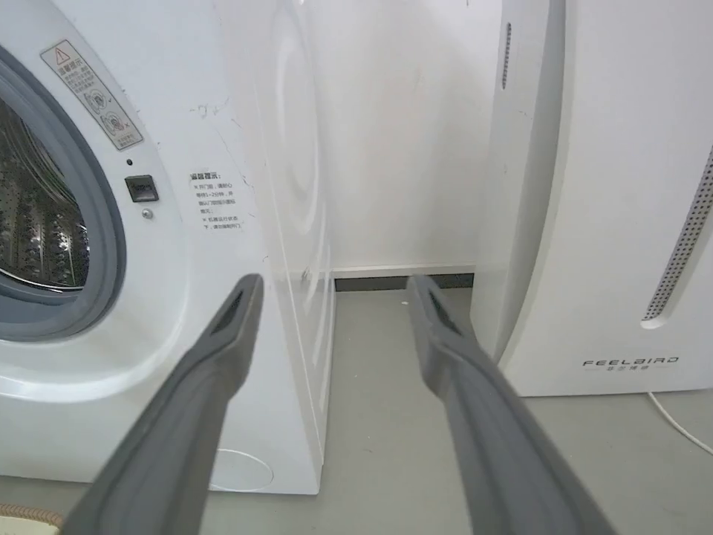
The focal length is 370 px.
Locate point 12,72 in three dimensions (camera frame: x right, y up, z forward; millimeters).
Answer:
(-252, 144, 239)

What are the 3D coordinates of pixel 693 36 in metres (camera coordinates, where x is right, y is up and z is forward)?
(0.320, 0.219, 0.348)

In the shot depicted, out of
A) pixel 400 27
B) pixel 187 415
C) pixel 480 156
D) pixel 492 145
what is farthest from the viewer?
pixel 480 156

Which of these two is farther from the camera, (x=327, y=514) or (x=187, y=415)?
(x=327, y=514)

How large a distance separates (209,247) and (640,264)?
51.6 centimetres

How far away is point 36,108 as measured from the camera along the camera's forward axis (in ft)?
0.827

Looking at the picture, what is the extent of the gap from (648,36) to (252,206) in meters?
0.405

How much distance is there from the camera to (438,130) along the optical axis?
734 mm

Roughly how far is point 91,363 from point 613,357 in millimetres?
729

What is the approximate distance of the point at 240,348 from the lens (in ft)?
0.278

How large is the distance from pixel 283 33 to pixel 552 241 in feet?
1.344

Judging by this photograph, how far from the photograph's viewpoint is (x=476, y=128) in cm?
73.0

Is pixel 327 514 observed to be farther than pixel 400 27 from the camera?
No

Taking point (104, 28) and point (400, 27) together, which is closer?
point (104, 28)

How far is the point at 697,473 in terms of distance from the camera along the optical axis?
1.755ft

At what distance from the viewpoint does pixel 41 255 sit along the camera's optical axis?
0.598 metres

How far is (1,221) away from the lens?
1.764 ft

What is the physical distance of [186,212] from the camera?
0.910 feet

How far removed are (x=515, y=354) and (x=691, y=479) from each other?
0.290 meters

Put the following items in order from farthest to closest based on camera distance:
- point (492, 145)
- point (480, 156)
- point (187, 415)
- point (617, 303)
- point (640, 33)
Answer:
point (480, 156) → point (492, 145) → point (617, 303) → point (640, 33) → point (187, 415)

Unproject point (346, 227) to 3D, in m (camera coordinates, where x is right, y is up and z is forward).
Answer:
(-0.024, 0.096, 0.865)

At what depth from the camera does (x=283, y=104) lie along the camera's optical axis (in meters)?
0.391

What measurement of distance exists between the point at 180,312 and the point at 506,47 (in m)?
0.519
